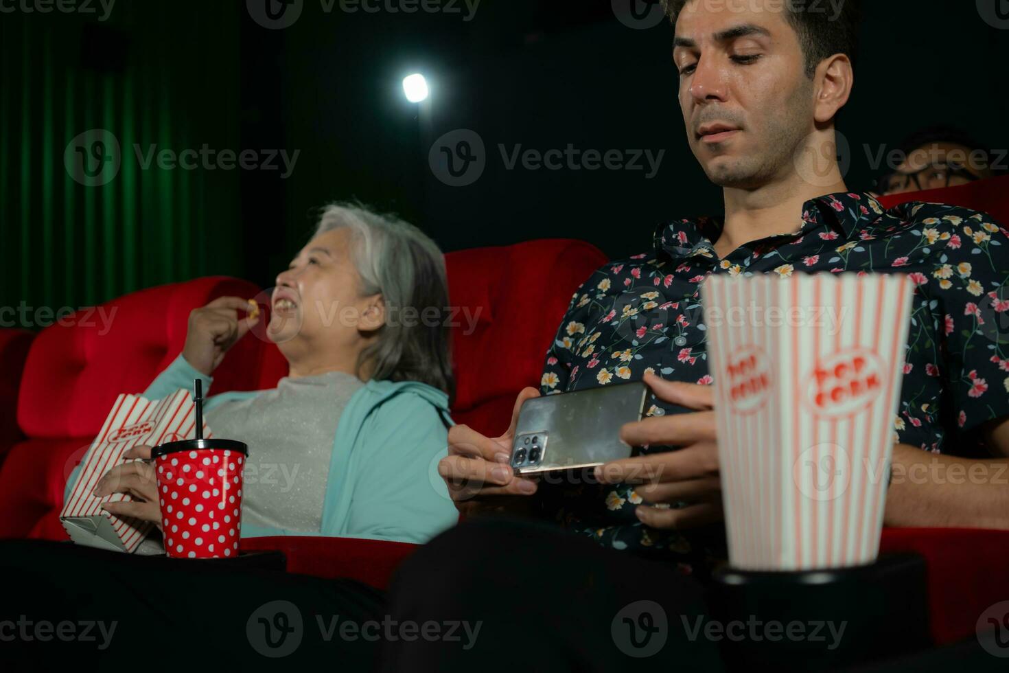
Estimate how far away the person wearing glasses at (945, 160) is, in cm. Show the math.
Endpoints: (874, 188), (1002, 170)
Physical size ~ 23.5 cm
Size in the image = sqrt((1002 - 874)**2 + (188 - 170)**2) = 129 px
Focal length ~ 980 px
Distance from the camera = focal length * physical size / size in the image = 980 * 23.5 / 129 = 178.5 cm
